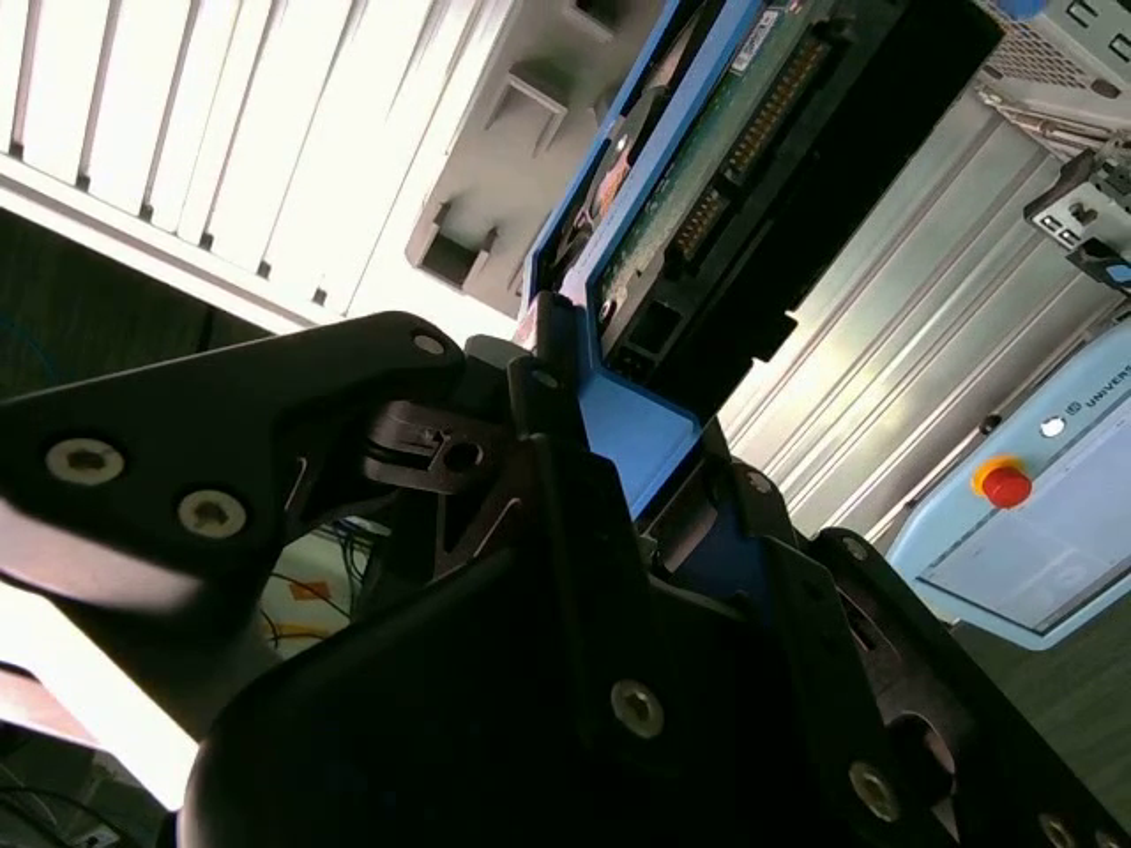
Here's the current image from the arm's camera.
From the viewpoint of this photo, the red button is 19 inches away.
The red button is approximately 1 inch in width.
